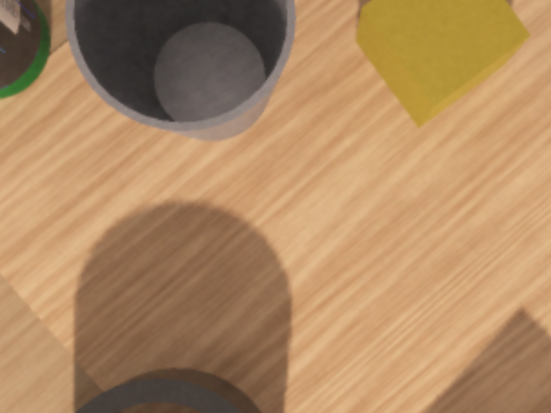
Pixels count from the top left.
Is the cup at (182, 19) in excess of 170 millimetres from the lens?
A: Yes
B: No

A

Under 870 millimetres from the camera, point (540, 181)?
A: Yes
B: No

A

Determine whether point (70, 35) or point (111, 362) is closer to the camera.
A: point (70, 35)
B: point (111, 362)

A

